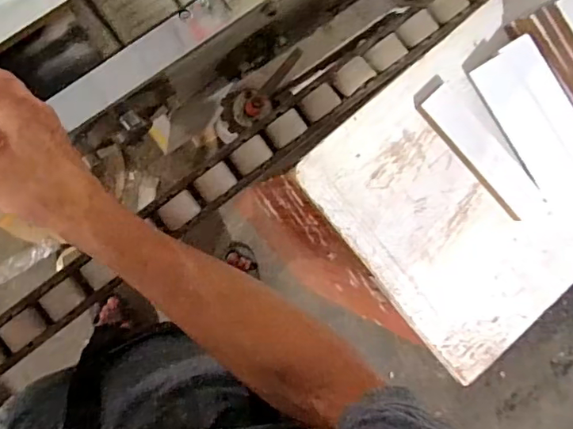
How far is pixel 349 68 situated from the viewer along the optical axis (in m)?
0.484

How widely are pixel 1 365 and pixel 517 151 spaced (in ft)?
2.073

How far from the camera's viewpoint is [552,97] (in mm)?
672

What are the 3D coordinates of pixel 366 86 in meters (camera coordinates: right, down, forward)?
(0.073, -0.121, 0.487)

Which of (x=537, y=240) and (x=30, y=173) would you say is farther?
(x=537, y=240)

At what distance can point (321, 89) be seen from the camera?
0.472m

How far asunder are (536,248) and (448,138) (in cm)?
18.2

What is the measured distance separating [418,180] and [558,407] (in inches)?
52.76

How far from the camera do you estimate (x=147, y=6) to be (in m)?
0.426

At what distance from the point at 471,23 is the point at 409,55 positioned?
241 mm

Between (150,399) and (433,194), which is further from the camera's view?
(433,194)

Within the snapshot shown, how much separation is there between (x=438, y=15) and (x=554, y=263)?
1.219 ft

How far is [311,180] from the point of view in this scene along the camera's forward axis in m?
0.621

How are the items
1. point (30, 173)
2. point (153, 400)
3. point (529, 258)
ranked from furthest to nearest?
point (529, 258)
point (153, 400)
point (30, 173)

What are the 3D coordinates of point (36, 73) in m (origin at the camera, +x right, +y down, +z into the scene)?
(-0.214, -0.121, 0.404)

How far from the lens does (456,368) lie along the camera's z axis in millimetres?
669

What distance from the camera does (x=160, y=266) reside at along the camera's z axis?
34.1 centimetres

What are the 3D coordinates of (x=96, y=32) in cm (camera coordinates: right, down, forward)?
(-16.3, -15.6, 41.1)

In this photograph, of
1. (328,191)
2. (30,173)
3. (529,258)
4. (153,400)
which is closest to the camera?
(30,173)

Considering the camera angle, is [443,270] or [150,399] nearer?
[150,399]

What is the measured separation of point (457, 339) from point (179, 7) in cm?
51.1

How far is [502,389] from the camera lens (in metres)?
1.608

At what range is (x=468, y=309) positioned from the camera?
67.7 cm
